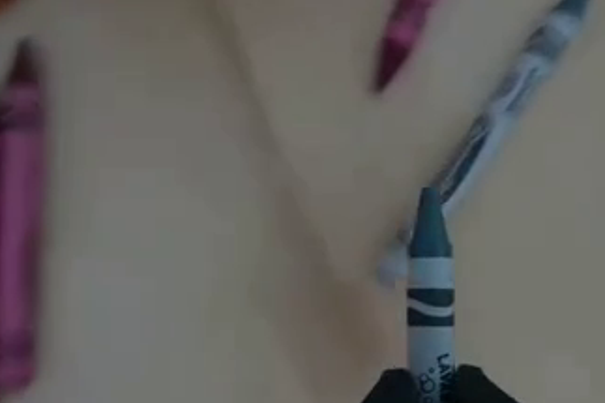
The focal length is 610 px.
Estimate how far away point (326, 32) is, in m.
0.159
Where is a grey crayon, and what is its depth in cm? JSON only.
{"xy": [429, 253], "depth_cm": 10.3}
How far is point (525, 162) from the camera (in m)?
0.164
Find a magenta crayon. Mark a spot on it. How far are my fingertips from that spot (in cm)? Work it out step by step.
Where the fingertips would meet: pixel (429, 391), depth ~ 10.9 cm
Magenta crayon: pixel (21, 160), depth ~ 15.8 cm
Ahead = object depth - fingertip depth = 15.8 - 10.9 = 4.9 cm
Right of the fingertips ~ -10.1 cm
Down from the fingertips ~ -5.1 cm
Distance = sqrt(ahead**2 + right**2 + down**2) = sqrt(4.9**2 + (-10.1)**2 + (-5.1)**2) = 12.3 cm
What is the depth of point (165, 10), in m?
0.159
